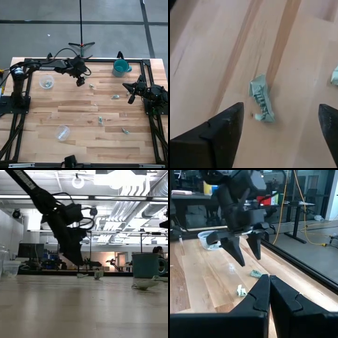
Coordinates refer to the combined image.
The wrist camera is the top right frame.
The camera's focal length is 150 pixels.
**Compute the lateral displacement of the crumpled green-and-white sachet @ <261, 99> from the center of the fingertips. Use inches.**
Left by 0.7 inches.

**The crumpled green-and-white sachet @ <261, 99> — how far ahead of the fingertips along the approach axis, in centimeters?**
Approximately 3.8 centimeters.

